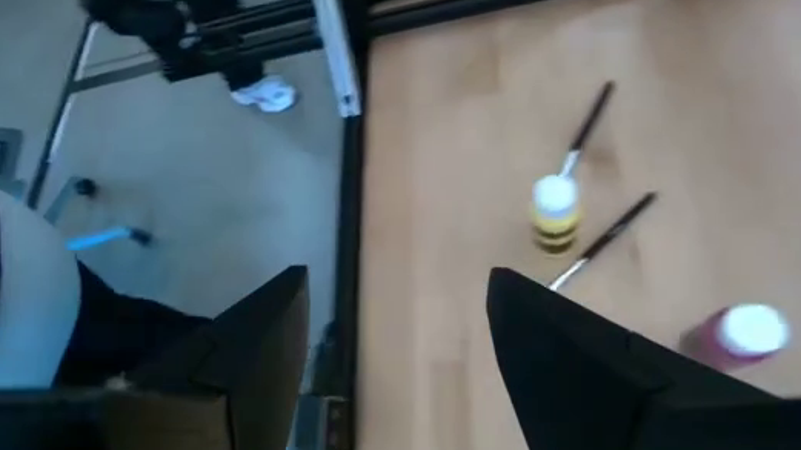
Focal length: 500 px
To bring the yellow bottle at (555, 211) toward the pink bottle at (737, 334), should the gripper drag it leftward in the image? no
With the least rotation, the arm should get the yellow bottle at (555, 211) off the edge of the image. Should the camera yaw right or left? left
If the hand sits mid-frame, which side of it, right or left, has more room to spare because of the pink bottle at (737, 334)? left
